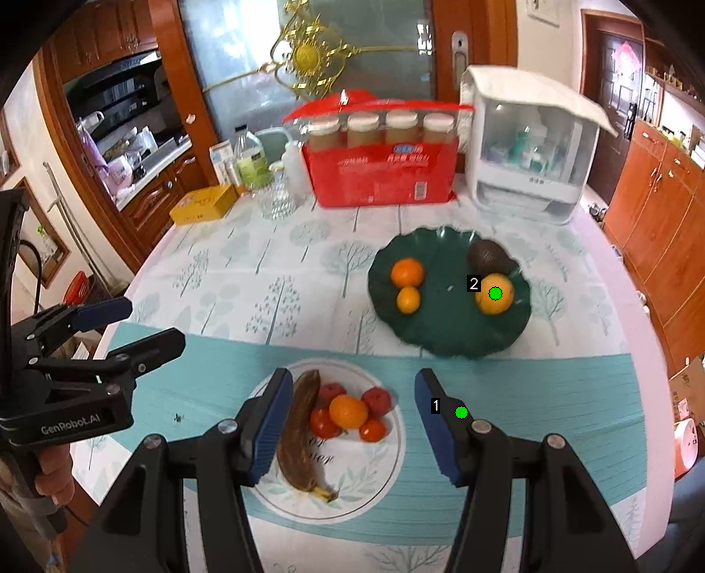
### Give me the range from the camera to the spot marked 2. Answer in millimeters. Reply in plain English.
Measured from the camera, the spot marked 2 is 315 millimetres away.

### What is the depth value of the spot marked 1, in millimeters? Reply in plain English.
The depth of the spot marked 1 is 79 millimetres.

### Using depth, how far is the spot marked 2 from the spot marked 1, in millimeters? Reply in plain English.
distance from the spot marked 2 to the spot marked 1 is roughly 282 millimetres

